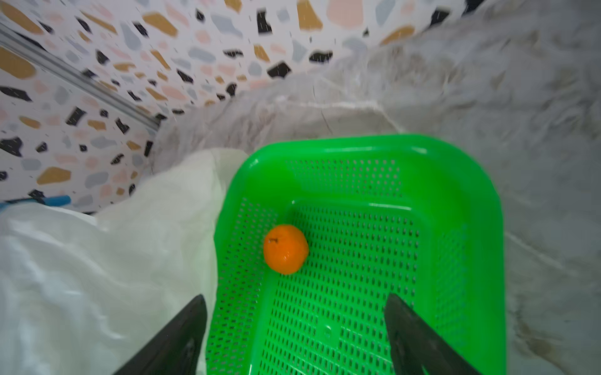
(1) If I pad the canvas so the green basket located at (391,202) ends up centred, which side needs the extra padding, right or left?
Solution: Right
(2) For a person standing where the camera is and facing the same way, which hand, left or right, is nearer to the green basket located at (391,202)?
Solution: Right
